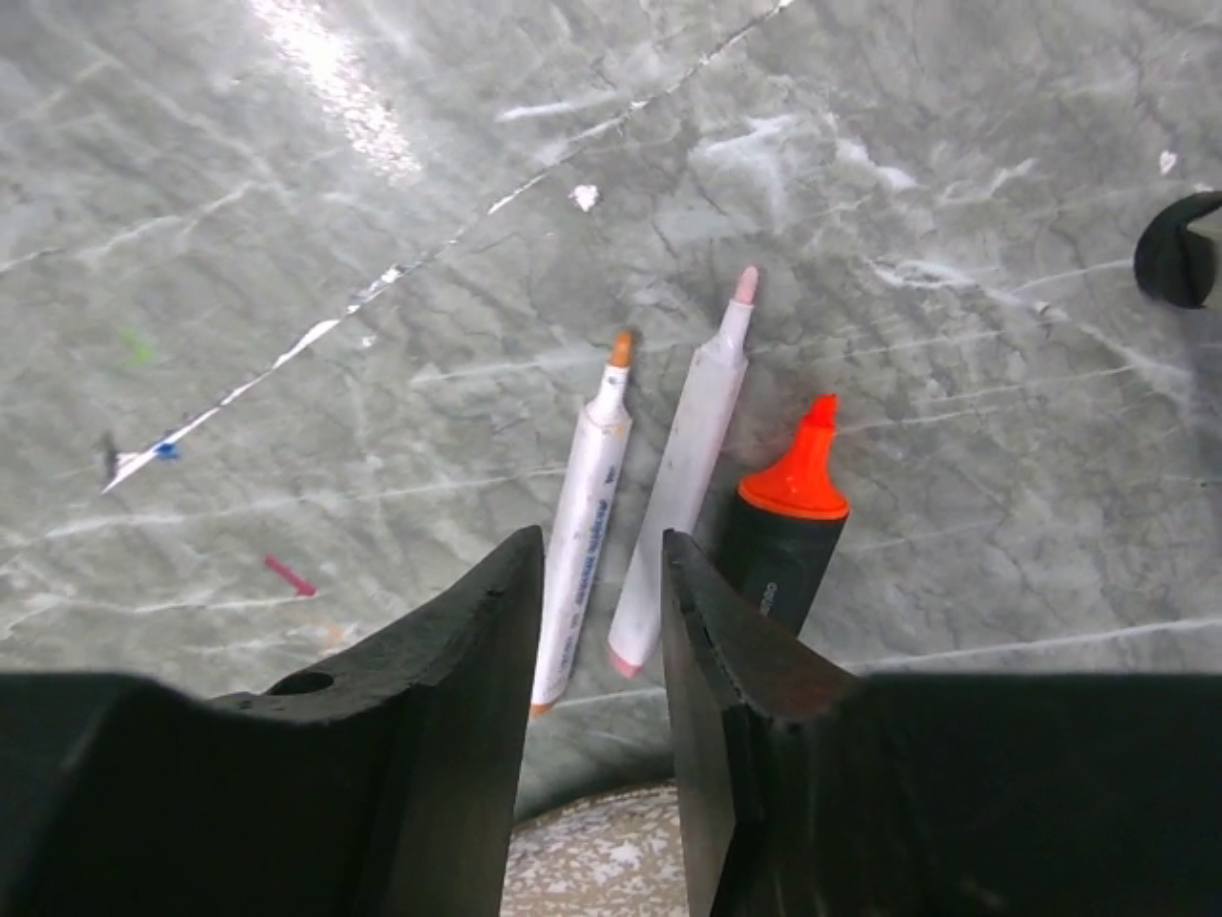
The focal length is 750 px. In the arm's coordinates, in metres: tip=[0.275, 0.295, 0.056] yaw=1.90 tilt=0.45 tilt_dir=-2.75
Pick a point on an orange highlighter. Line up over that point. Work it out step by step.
Orange highlighter: pixel (787, 520)
Going straight down, the gripper lands at: (608, 480)
Offset right in the picture ≈ 0.042 m
Offset up in the picture ≈ -0.008 m
Picture right, in the arm's axes = (cos(yaw), sin(yaw)) = (cos(1.90), sin(1.90)) = (-0.323, 0.946)
Picture up, in the arm's axes = (-sin(yaw), cos(yaw)) = (-0.946, -0.323)
Move = offset right · picture right + offset up · picture up = 0.042 · (-0.323, 0.946) + (-0.008) · (-0.946, -0.323) = (-0.006, 0.042) m
Goal = tip + move = (0.275, 0.295) + (-0.006, 0.042) = (0.269, 0.337) m
Length of the move = √((-0.006)² + 0.042²) = 0.042 m
Lined up before the move (within 0.02 m)? 0.042 ≥ 0.02, so no
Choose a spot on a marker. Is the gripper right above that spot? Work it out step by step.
Marker: pixel (718, 363)
Going straight down, the gripper lands at: (608, 480)
Offset right in the picture ≈ 0.025 m
Offset up in the picture ≈ 0.027 m
Picture right, in the arm's axes = (cos(yaw), sin(yaw)) = (cos(1.90), sin(1.90)) = (-0.323, 0.946)
Picture up, in the arm's axes = (-sin(yaw), cos(yaw)) = (-0.946, -0.323)
Move = offset right · picture right + offset up · picture up = 0.025 · (-0.323, 0.946) + 0.027 · (-0.946, -0.323) = (-0.034, 0.015) m
Goal = tip + move = (0.275, 0.295) + (-0.034, 0.015) = (0.241, 0.310) m
Length of the move = √((-0.034)² + 0.015²) = 0.037 m
Lined up (within 0.02 m)? 0.037 ≥ 0.02, so no
